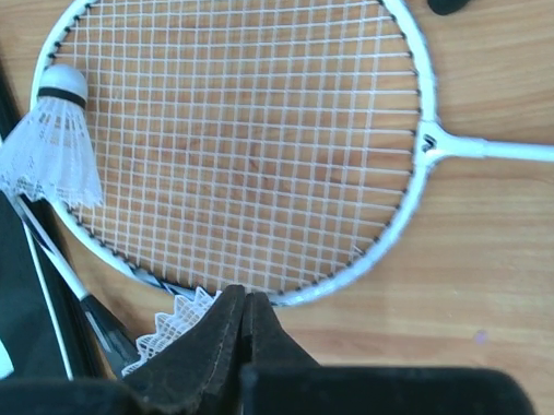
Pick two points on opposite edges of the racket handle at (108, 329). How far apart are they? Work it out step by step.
True span ≈ 4.8 cm
Opposite edges: (92, 295), (126, 365)
Span in pixels = √((126 - 92)² + (365 - 295)²) = 78 px
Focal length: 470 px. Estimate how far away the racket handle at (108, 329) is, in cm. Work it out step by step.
Distance = focal length × true span / span in pixels = 470 × 4.8 / 78 = 28.9 cm
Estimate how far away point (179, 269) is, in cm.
27.8
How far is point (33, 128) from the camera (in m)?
0.250
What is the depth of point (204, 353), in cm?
9.0
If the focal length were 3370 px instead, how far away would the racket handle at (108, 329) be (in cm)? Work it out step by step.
Distance = focal length × true span / span in pixels = 3370 × 4.8 / 78 = 207.4 cm
